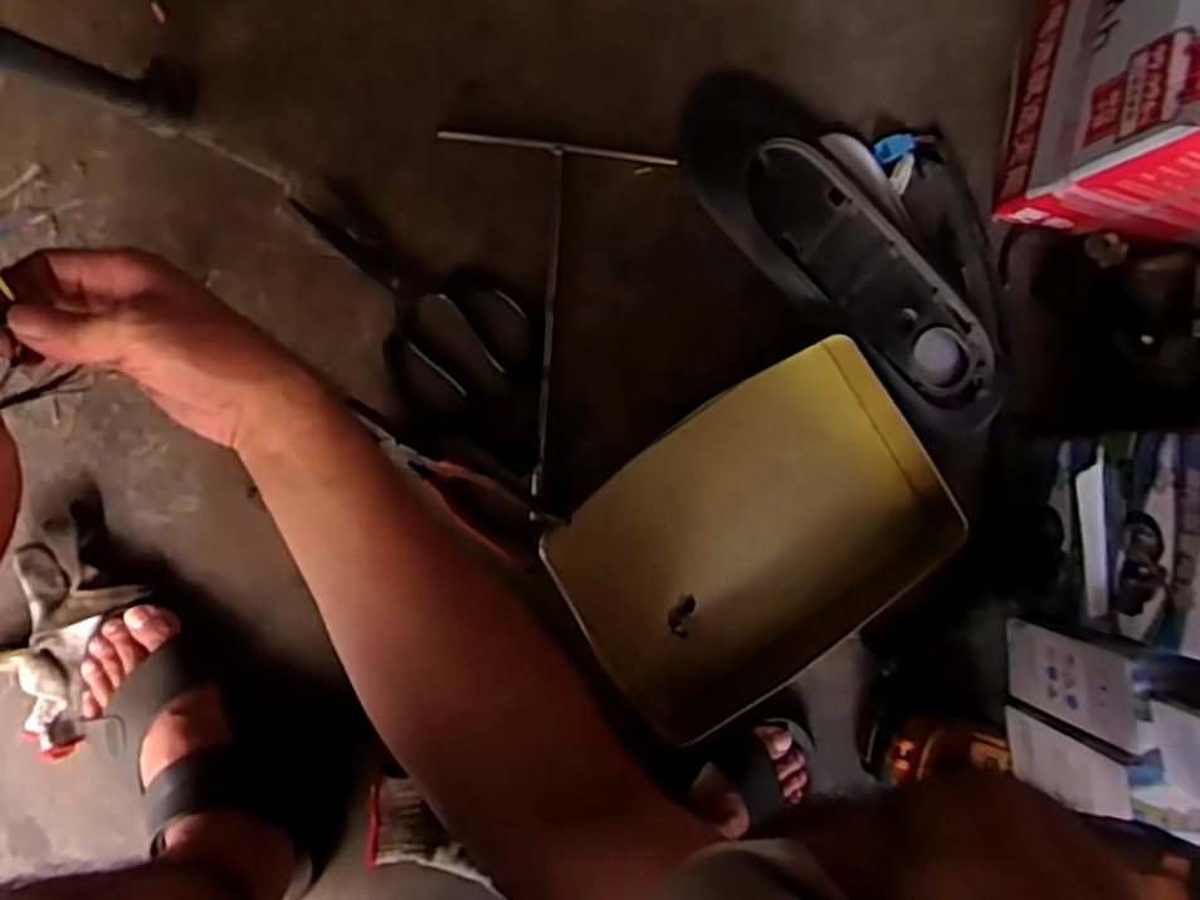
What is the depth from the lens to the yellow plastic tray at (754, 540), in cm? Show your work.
Edge pixels: (596, 658), (910, 425)
Real size across the view ≈ 31.6 cm
Size in pixels = √((910 − 596)² + (658 − 425)²) = 391 px
Focal length ≈ 810 px
Depth = focal length × real size ÷ size in pixels = 810 × 31.6 ÷ 391 = 65.5 cm
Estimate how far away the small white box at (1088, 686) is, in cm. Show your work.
Edge pixels: (1007, 655), (1150, 725)
Real size across the view ≈ 12.9 cm
Size in pixels = √((1150 − 1007)² + (725 − 655)²) = 159 px
Depth = focal length × real size ÷ size in pixels = 810 × 12.9 ÷ 159 = 65.7 cm
